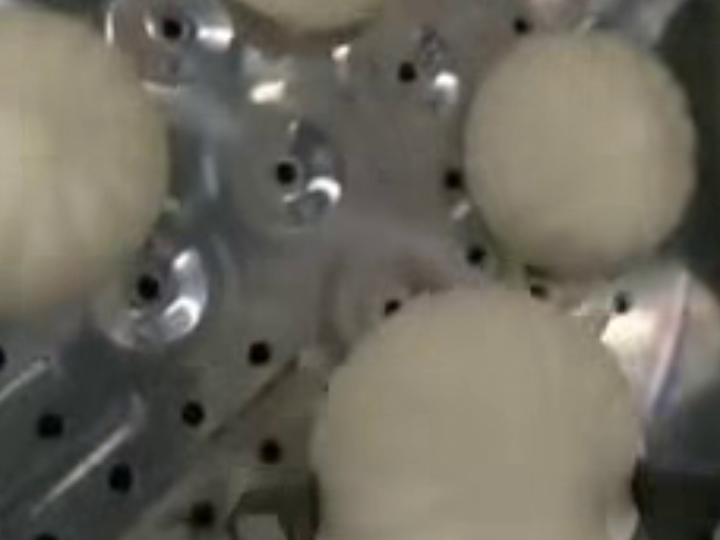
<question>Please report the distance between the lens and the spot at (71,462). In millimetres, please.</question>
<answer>Measured from the camera, the spot at (71,462) is 277 mm away.</answer>
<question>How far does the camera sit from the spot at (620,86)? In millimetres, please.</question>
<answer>The spot at (620,86) lies at roughly 277 mm from the camera.</answer>
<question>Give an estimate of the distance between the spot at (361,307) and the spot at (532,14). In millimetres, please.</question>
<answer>The distance from the spot at (361,307) to the spot at (532,14) is 109 mm.</answer>
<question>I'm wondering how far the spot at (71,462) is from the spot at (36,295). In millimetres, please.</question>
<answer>The actual distance between the spot at (36,295) and the spot at (71,462) is close to 49 mm.</answer>
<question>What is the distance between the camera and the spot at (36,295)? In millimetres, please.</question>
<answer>The range from the camera to the spot at (36,295) is 254 mm.</answer>
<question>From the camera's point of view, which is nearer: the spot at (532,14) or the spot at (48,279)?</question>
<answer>Of the spot at (532,14) and the spot at (48,279), the lower depth value goes to the spot at (48,279).</answer>
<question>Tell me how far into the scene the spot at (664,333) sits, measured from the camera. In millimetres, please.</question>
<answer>From where the picture was taken, the spot at (664,333) is about 304 mm away.</answer>
